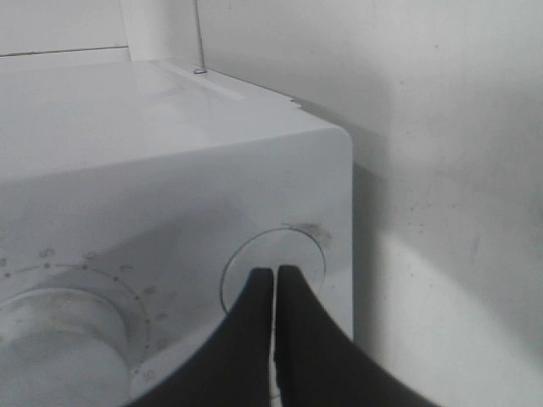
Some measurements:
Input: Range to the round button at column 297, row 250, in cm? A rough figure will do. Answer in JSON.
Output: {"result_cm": 14}
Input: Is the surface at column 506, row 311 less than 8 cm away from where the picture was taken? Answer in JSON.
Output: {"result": false}
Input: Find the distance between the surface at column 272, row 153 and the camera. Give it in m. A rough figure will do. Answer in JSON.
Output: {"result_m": 0.12}
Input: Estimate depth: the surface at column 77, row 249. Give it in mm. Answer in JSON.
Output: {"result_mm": 109}
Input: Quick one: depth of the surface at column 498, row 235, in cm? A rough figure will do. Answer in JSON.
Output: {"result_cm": 11}
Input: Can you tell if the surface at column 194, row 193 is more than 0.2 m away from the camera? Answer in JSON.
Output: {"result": false}
